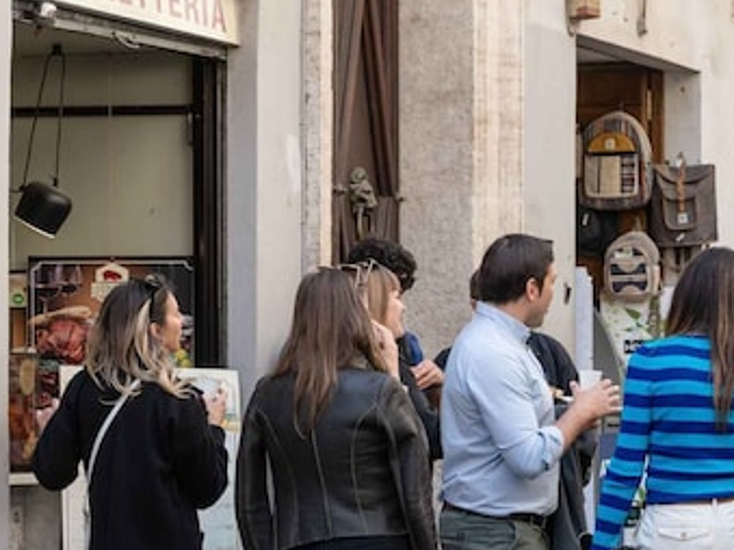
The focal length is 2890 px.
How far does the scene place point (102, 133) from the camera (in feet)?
35.1

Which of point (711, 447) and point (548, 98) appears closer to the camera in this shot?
point (711, 447)

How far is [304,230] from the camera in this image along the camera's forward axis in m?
11.0

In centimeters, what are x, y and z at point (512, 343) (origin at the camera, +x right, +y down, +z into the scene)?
(43, 20, 857)

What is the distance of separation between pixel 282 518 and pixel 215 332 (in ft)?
8.77

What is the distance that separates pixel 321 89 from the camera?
11.0 meters

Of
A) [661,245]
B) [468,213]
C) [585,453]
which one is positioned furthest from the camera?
[661,245]

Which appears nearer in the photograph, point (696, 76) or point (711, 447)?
point (711, 447)

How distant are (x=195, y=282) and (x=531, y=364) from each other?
242cm

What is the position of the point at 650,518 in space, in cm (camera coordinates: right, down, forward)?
(80, 68, 811)

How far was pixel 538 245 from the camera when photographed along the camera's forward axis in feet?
28.2

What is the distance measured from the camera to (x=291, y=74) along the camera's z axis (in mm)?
10904

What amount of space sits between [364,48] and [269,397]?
15.5 ft

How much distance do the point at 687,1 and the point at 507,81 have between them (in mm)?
2963

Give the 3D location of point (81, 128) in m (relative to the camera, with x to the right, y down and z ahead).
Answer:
(-1.06, -0.54, 10.74)

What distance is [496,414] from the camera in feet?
27.8

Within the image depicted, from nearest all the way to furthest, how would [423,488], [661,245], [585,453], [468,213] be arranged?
[423,488] → [585,453] → [468,213] → [661,245]

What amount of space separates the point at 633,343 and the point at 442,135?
105 inches

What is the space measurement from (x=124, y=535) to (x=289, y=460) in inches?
24.4

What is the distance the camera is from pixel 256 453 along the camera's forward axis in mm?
8137

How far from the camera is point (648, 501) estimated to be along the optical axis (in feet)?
26.8

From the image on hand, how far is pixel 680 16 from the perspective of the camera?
15629 millimetres

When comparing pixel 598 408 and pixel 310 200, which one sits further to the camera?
pixel 310 200
